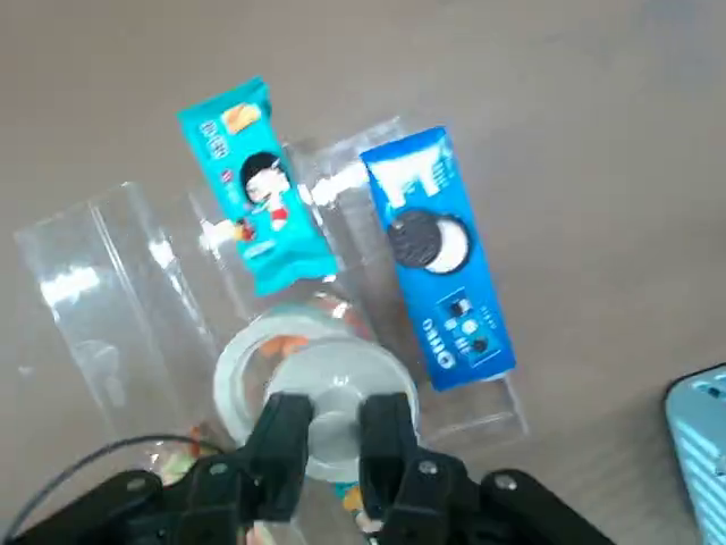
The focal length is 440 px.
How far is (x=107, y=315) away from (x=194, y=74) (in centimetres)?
22.7

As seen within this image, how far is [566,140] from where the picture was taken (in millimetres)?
371

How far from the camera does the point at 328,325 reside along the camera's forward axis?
0.221 meters

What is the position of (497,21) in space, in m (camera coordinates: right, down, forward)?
(0.109, -0.213, 0.362)

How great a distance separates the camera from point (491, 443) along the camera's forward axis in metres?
0.401

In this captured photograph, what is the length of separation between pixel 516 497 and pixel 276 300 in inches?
12.57

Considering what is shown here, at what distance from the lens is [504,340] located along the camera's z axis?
30.4 cm

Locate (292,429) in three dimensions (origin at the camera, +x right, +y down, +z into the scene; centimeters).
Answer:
(-2.1, 4.4, 12.6)

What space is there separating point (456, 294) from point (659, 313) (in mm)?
215

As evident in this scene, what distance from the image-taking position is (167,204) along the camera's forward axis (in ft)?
1.257

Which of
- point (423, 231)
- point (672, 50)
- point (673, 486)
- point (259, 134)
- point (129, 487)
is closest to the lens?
point (129, 487)

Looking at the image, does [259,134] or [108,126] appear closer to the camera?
[259,134]

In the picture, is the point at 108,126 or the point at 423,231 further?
the point at 108,126

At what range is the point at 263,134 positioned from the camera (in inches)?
9.97

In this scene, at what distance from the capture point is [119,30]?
1.210 feet

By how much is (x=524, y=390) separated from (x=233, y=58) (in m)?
0.385

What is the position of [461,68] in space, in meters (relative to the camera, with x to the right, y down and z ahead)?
(0.079, -0.175, 0.367)

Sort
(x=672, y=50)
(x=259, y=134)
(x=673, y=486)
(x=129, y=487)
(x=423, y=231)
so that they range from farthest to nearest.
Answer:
(x=673, y=486) > (x=672, y=50) > (x=423, y=231) > (x=259, y=134) > (x=129, y=487)

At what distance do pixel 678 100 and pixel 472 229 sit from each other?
0.234 meters

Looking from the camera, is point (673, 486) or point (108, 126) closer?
point (108, 126)

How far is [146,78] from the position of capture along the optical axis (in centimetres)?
37.3

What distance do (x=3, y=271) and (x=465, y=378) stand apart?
1.355 ft

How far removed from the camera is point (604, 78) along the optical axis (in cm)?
36.5
